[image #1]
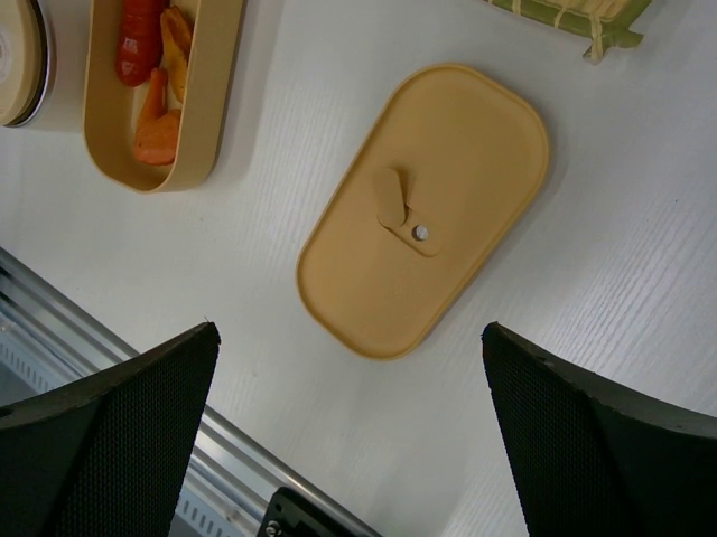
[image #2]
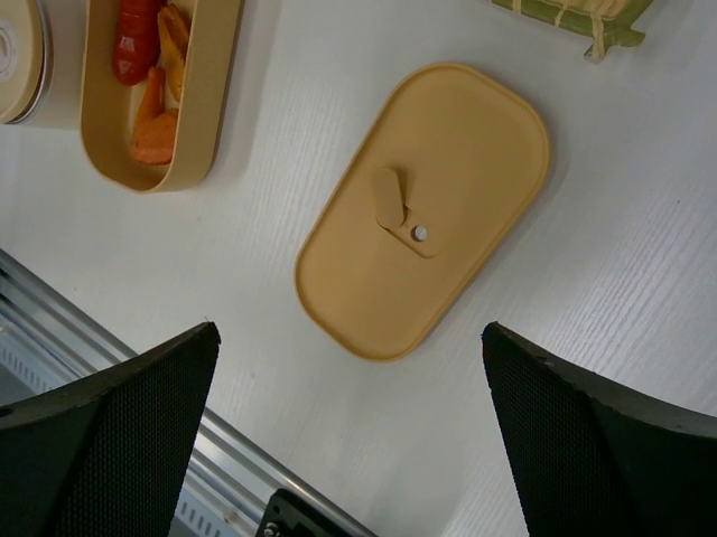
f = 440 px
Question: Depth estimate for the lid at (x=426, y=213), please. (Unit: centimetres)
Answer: 26.3cm

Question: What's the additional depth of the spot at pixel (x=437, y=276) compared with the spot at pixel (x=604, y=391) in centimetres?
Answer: 17.7cm

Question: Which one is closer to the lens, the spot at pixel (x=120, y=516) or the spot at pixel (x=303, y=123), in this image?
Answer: the spot at pixel (x=120, y=516)

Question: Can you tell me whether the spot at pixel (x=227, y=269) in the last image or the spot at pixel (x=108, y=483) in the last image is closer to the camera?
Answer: the spot at pixel (x=108, y=483) in the last image

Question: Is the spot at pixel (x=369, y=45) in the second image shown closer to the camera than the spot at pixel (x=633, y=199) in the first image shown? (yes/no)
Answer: no

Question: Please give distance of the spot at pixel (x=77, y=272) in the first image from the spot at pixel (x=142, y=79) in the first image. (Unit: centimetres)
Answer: 21.4cm

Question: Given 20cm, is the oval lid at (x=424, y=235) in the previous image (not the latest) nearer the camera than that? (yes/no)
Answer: no

